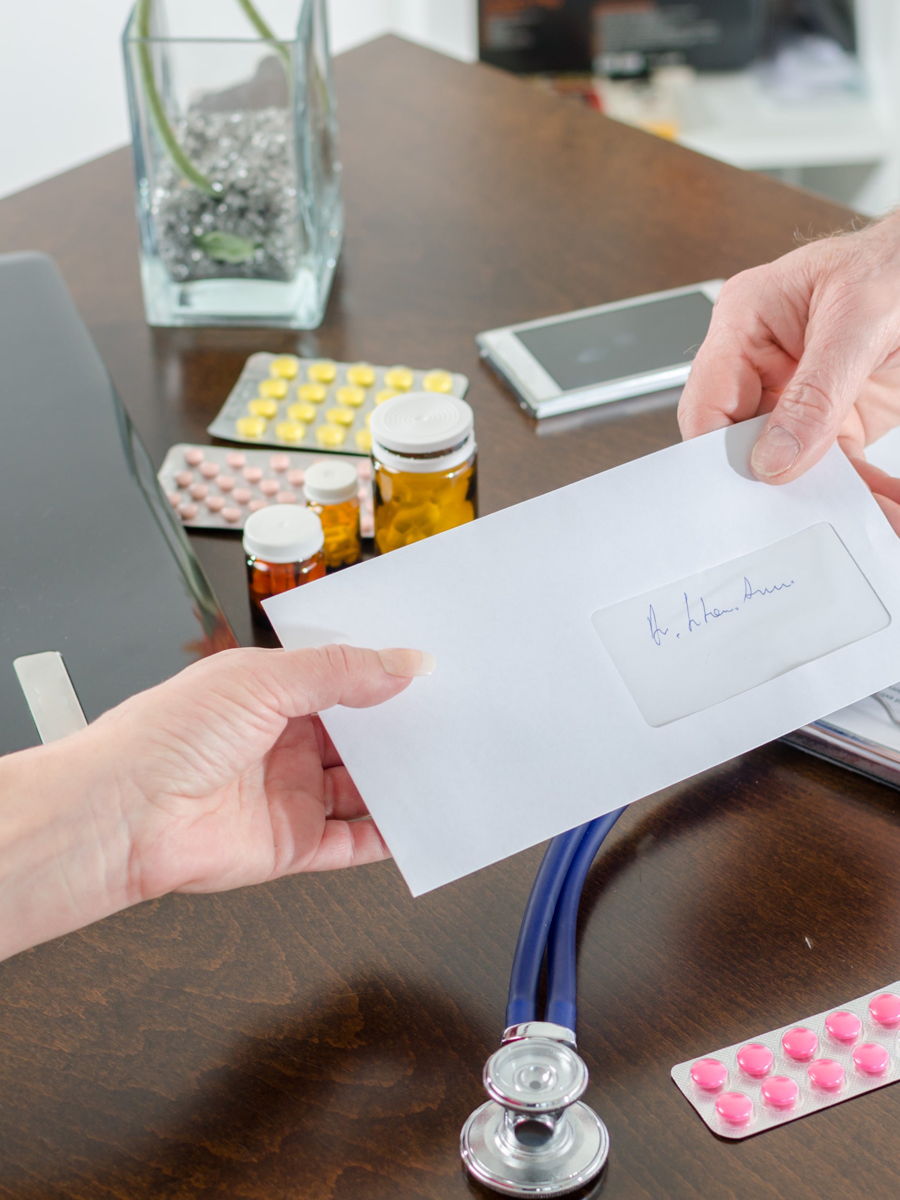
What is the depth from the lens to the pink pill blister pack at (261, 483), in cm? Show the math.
Opposite edges: (159, 483), (372, 499)
True size parallel to the image plane ≈ 12.7 cm
Apparent size = √((372 - 159)² + (499 - 483)²) = 214 px
Focal length ≈ 1330 px
Depth = focal length × true size / apparent size = 1330 × 12.7 / 214 = 78.9 cm
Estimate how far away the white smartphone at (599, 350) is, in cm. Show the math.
Opposite edges: (477, 343), (722, 287)
True size parallel to the image plane ≈ 17.3 cm
Apparent size = √((722 - 477)² + (343 - 287)²) = 251 px
Depth = focal length × true size / apparent size = 1330 × 17.3 / 251 = 91.7 cm
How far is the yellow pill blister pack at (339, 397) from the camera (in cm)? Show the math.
Opposite edges: (239, 375), (461, 397)
True size parallel to the image plane ≈ 14.4 cm
Apparent size = √((461 - 239)² + (397 - 375)²) = 223 px
Depth = focal length × true size / apparent size = 1330 × 14.4 / 223 = 85.9 cm
